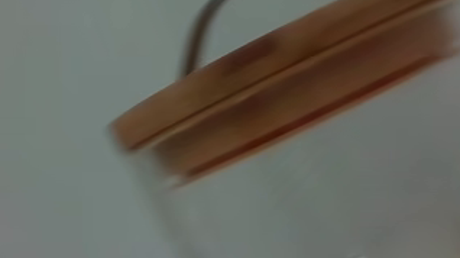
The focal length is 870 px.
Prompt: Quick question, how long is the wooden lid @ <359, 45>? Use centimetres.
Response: I'd say 11.9 cm.

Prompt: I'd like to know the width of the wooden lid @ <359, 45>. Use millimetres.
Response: Looks like 33 mm.

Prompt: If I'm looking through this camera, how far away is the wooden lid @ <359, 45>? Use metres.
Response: It's about 0.286 m away.

